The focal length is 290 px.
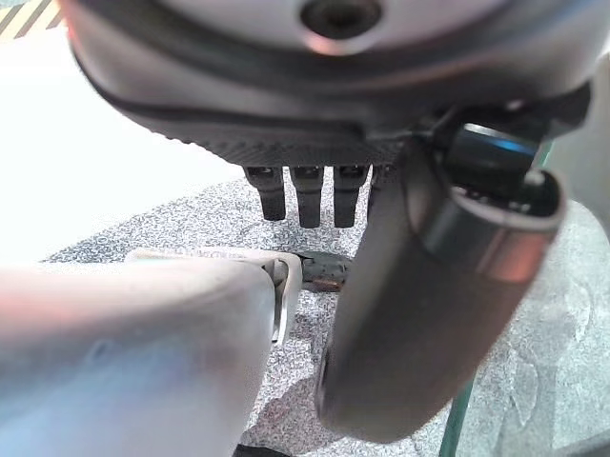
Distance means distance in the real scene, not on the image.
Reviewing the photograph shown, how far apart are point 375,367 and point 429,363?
1.3cm

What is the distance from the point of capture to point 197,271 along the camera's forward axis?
0.119m

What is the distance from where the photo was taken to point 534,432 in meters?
0.480

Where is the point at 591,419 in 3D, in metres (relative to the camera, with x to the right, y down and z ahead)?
(0.467, 0.308, 0.482)

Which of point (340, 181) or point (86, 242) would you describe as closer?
point (340, 181)

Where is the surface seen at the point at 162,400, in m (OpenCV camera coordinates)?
(-0.049, 0.050, 0.089)

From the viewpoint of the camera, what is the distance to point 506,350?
0.506m

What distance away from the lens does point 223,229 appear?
0.485 m

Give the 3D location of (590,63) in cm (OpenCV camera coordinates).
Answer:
(4.4, -2.9, 4.6)

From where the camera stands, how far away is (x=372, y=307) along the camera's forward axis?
0.067 meters

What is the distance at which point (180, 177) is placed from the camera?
49.2 centimetres

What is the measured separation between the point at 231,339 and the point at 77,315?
0.059 metres

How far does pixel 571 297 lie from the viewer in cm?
52.8

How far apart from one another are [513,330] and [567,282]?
14.5 cm

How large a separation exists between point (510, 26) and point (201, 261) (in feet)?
0.442

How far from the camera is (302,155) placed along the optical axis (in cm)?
7.9

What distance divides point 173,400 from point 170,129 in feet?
0.271

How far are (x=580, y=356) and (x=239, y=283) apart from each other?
649 mm

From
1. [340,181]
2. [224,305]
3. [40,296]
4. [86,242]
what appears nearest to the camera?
[40,296]

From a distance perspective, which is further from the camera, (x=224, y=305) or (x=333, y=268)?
(x=333, y=268)

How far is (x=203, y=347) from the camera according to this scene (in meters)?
0.099

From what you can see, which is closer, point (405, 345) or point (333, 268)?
point (405, 345)

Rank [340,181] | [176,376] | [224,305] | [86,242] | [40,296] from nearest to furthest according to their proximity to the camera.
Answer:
1. [40,296]
2. [176,376]
3. [224,305]
4. [340,181]
5. [86,242]
